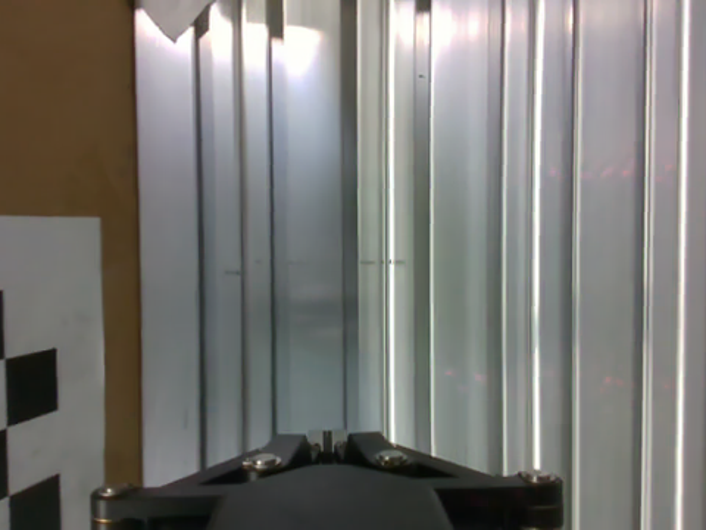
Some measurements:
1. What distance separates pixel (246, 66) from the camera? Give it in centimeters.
35.8 centimeters.
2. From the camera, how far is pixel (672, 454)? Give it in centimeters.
36.9 centimeters.
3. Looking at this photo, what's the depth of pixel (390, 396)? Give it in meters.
0.367 meters.
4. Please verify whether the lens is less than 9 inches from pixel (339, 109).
No.
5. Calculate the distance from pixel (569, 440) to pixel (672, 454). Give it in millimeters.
56 millimeters.
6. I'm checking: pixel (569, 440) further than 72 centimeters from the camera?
No.
